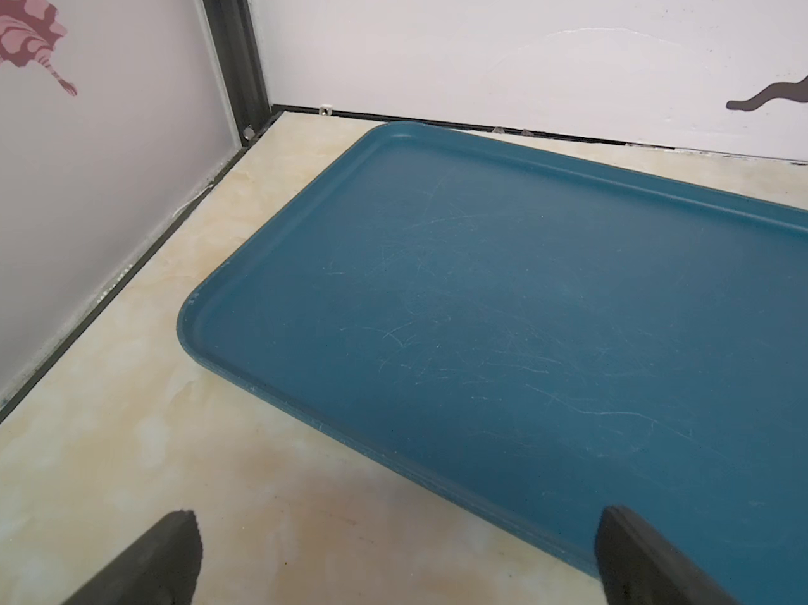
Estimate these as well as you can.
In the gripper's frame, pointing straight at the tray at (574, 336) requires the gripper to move down.
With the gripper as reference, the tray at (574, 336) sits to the right.
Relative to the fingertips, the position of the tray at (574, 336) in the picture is higher.
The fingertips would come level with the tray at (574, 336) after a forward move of 5.4 inches.
